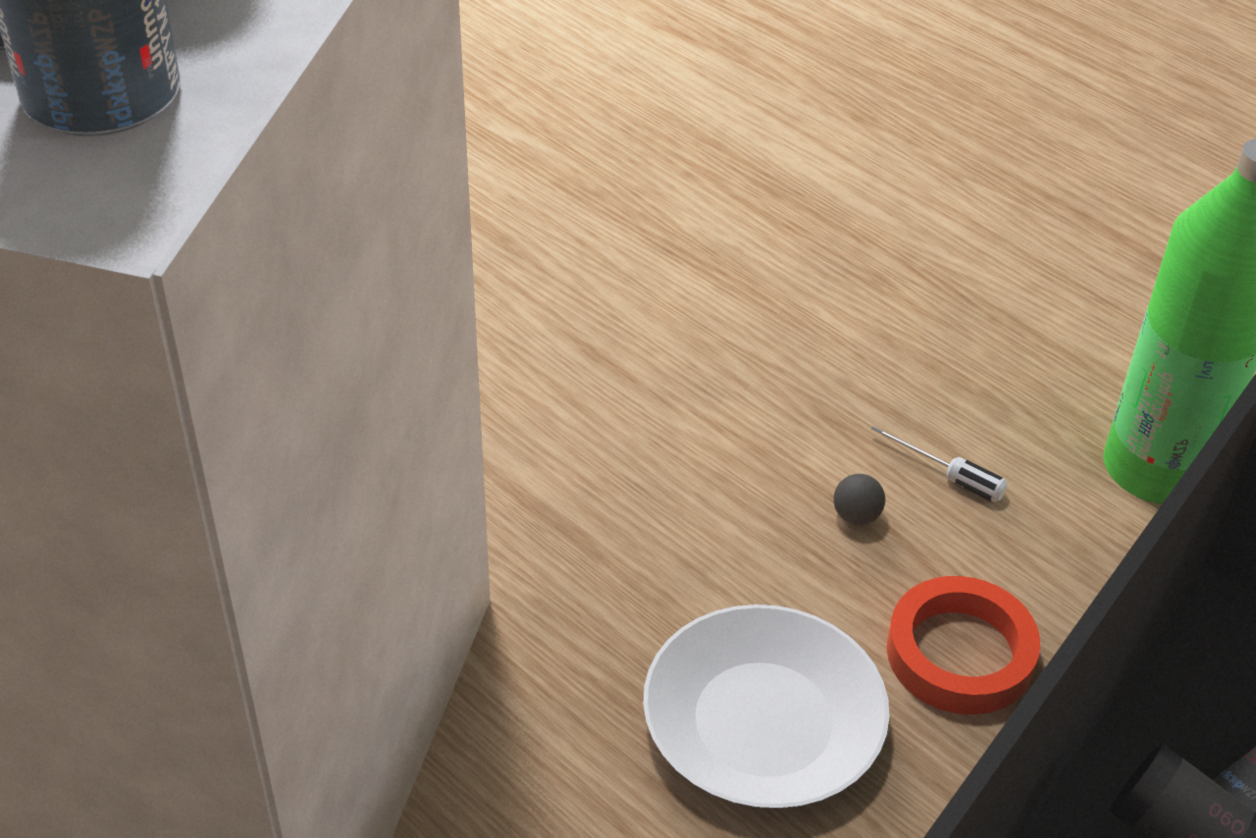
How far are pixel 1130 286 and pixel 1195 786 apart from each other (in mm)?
604

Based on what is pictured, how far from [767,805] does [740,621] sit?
0.514 ft

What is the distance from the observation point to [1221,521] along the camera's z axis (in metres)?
1.322

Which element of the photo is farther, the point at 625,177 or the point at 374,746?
the point at 625,177

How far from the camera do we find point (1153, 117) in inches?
69.66

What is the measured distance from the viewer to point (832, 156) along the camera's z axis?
1.713 metres

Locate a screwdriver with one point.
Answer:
(965, 473)

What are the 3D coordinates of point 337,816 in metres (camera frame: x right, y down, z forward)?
(-0.171, 0.233, 1.049)

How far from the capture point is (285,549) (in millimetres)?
868

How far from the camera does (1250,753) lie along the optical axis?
1206 millimetres

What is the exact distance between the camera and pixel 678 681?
1.262m

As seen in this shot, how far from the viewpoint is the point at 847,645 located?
1.276m

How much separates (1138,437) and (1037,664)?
207mm

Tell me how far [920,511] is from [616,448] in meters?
0.246

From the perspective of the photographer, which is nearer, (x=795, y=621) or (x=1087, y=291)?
(x=795, y=621)

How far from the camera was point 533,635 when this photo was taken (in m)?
1.304

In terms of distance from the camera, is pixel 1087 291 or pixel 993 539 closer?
pixel 993 539

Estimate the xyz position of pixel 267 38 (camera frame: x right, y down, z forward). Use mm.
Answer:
(-158, -167, 786)
